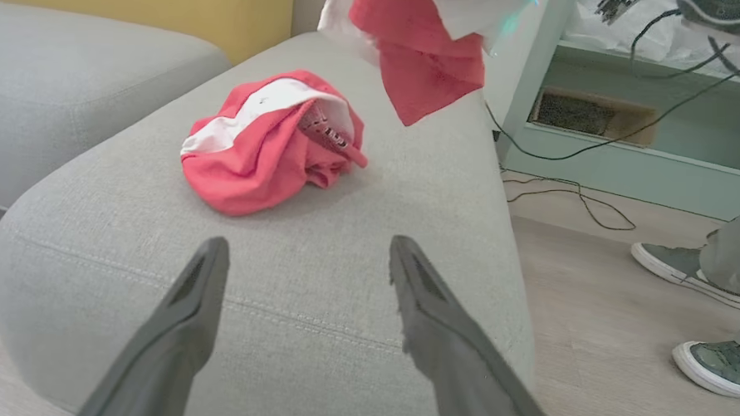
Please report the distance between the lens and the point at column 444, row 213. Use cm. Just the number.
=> 44.3
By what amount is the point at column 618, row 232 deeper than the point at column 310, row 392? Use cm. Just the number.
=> 91.0
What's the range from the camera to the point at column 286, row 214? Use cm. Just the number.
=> 38.9
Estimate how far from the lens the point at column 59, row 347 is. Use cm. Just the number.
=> 36.3
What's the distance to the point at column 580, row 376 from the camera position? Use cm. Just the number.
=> 77.3
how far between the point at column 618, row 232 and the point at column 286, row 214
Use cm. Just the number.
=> 116.0
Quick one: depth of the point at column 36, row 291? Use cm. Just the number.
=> 34.1
